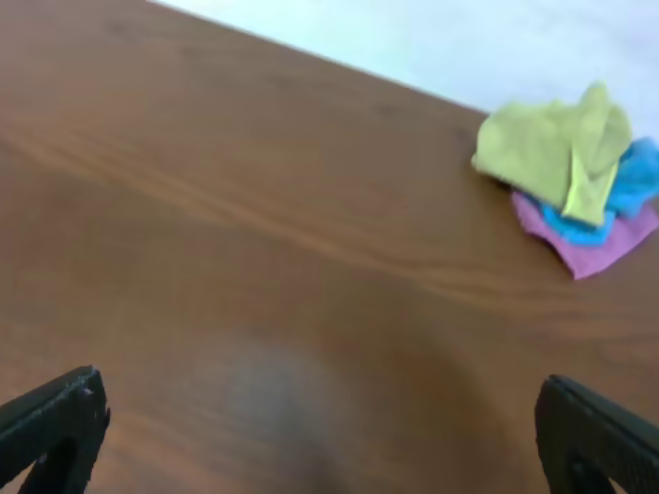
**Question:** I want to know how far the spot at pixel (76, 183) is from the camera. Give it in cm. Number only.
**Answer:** 32.9

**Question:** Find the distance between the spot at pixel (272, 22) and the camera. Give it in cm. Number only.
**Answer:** 59.6

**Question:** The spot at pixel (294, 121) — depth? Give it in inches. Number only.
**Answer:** 18.3

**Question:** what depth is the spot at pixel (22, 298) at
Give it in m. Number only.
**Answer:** 0.256

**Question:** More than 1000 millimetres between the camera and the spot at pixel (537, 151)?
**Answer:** Nope.

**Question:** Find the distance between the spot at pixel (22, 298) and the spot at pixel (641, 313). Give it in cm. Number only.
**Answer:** 47.5

